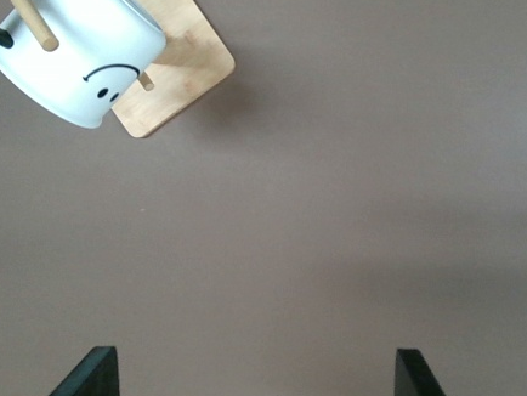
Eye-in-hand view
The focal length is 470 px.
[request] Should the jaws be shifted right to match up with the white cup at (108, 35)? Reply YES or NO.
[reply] NO.
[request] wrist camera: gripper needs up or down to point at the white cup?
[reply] up
